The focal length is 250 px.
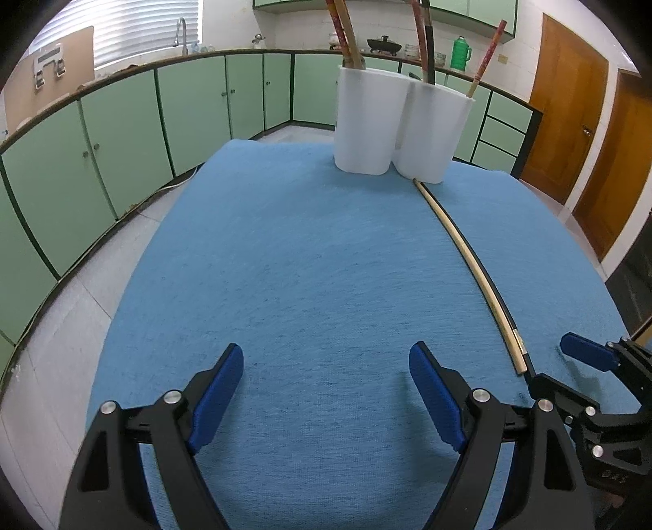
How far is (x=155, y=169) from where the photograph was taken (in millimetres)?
1033

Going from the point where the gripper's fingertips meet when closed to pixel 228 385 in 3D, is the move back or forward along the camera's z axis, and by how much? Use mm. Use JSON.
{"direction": "back", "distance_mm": 38}

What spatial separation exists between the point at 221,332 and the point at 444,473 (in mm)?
147

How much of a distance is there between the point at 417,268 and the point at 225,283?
13.8cm

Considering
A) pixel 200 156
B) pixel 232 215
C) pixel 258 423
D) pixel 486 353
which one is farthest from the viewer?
pixel 200 156

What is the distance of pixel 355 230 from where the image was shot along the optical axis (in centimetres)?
20.1

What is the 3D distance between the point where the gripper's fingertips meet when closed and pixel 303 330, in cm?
1.7

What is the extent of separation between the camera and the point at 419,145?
241mm

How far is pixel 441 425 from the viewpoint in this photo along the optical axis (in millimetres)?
72

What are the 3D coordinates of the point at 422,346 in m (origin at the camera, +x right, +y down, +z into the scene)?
(0.045, 0.032, 0.107)

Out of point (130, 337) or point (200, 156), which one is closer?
point (130, 337)

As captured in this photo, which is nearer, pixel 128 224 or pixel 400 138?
pixel 400 138

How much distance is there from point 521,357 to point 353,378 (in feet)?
0.387

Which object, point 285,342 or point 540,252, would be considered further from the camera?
point 540,252

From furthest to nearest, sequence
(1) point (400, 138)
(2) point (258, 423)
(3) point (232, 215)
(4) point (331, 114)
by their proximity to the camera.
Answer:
(4) point (331, 114)
(1) point (400, 138)
(3) point (232, 215)
(2) point (258, 423)

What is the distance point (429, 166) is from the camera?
25.7cm

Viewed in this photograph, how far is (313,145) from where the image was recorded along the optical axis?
329 millimetres

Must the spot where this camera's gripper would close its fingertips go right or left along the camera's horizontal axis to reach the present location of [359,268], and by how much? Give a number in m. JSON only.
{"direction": "right", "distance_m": 0.023}

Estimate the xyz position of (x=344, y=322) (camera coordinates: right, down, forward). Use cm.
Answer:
(1.1, 2.7, 14.6)

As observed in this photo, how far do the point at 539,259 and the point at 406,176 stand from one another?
7.50 inches

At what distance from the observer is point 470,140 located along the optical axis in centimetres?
154.2

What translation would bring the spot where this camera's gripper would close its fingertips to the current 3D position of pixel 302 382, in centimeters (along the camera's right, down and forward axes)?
(-1.2, 1.9, -1.1)

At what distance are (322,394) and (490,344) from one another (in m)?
0.115

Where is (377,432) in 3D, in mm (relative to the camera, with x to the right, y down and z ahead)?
(26, 77, 104)

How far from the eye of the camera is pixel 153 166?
1.005 m

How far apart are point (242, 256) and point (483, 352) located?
180mm

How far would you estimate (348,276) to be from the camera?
0.169 meters
